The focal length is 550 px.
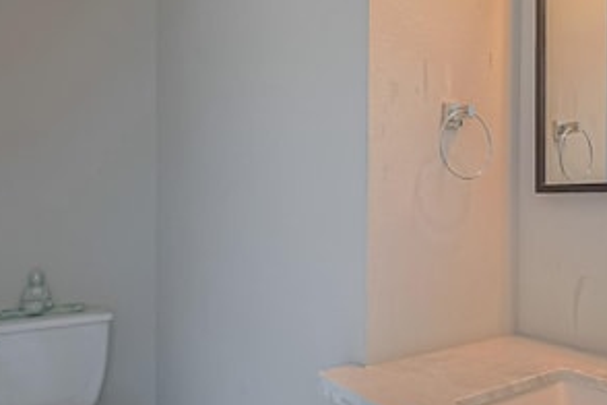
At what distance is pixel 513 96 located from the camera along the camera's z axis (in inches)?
50.4

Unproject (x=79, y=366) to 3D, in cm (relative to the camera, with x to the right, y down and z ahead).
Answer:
(-80, 61, 216)

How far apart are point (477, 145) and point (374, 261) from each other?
1.29 feet

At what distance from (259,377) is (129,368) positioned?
1.12m

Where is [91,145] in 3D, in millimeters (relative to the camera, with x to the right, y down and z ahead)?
(-831, -229, 2369)

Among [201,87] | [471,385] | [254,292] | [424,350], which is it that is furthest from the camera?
[201,87]

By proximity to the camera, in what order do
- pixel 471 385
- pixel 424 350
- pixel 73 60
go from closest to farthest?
pixel 471 385 < pixel 424 350 < pixel 73 60

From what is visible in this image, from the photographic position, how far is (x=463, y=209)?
121 centimetres

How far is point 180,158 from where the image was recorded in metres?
2.16

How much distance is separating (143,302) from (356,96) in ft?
5.53

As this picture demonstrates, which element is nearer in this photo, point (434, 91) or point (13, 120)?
point (434, 91)

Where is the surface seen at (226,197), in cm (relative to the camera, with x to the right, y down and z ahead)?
(-22, -2, 174)

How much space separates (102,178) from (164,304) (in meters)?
0.58

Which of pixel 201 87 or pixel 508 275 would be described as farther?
pixel 201 87

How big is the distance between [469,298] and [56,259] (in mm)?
1733

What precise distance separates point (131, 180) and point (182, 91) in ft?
1.69

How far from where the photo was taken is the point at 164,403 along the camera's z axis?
2.33 m

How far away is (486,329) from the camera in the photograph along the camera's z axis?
4.07 ft

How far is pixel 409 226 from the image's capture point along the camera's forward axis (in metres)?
1.13

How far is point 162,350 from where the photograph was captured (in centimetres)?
238

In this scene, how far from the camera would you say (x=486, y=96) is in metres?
1.23

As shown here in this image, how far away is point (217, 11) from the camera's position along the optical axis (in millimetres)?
1794

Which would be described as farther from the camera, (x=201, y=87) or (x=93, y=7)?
(x=93, y=7)
